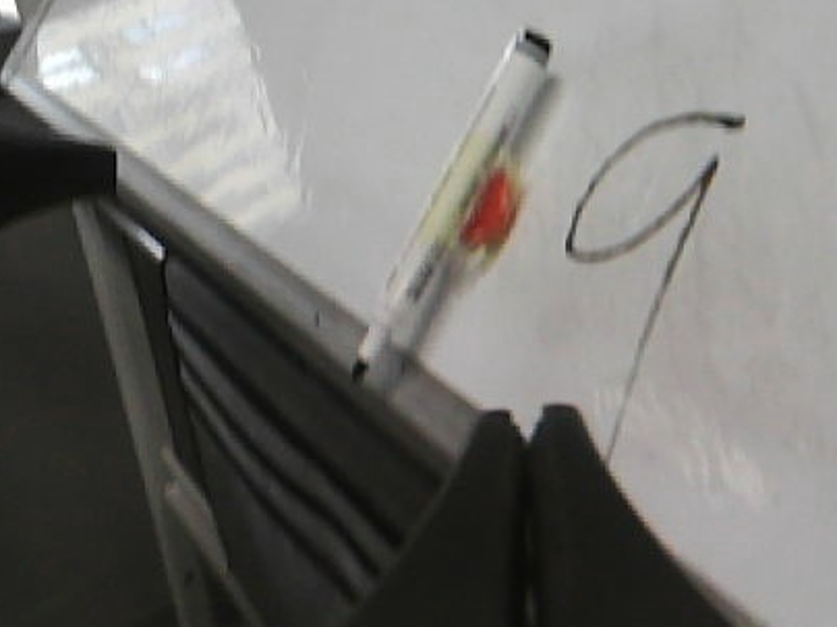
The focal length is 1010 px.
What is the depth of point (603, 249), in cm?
34.5
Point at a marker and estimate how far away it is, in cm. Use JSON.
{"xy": [523, 71], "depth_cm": 38.1}
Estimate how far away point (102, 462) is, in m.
1.224
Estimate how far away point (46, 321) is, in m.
1.135
